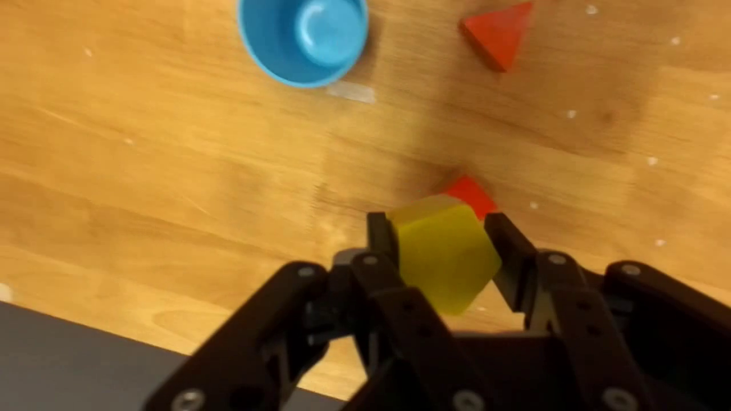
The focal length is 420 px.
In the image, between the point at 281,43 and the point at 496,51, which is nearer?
the point at 496,51

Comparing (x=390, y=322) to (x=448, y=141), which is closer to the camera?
(x=390, y=322)

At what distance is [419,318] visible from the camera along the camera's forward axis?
0.300 feet

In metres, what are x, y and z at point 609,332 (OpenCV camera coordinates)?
(0.050, 0.026, 0.087)

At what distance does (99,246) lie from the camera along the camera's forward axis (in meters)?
0.44

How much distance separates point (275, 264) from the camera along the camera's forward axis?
16.55 inches

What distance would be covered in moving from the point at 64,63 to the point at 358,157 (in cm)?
28.3

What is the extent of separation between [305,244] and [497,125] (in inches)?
8.15

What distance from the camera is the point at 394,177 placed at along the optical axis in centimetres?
37.3

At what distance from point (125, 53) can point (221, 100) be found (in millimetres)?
95

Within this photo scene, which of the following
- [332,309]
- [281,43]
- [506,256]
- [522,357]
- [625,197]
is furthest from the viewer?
[625,197]

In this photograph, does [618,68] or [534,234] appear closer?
[618,68]

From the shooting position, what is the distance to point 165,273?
1.452ft

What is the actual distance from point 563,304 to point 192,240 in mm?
397

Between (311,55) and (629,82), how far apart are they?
0.814 feet

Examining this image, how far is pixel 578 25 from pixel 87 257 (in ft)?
1.69

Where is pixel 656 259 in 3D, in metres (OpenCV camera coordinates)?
(0.245, 0.045, 0.357)

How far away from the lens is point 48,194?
1.416 feet

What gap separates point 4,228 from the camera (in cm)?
45.3

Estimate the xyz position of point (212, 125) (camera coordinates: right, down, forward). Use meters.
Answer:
(-0.142, -0.075, 0.382)

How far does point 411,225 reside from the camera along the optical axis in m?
0.15

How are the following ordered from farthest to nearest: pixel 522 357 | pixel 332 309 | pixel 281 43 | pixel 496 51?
pixel 281 43
pixel 496 51
pixel 332 309
pixel 522 357

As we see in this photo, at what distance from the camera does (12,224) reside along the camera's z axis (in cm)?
44.9
